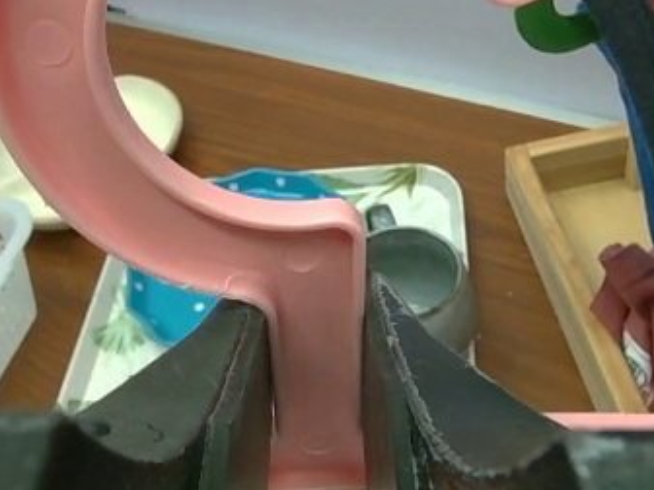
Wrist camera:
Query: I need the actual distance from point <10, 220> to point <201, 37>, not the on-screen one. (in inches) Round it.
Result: 16 in
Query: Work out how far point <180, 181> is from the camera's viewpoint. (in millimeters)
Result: 109 mm
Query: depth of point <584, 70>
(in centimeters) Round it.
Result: 69 cm
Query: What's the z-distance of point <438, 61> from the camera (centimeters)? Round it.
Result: 77 cm
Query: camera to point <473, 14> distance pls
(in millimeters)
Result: 715 mm
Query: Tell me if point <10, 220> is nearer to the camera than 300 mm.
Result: No
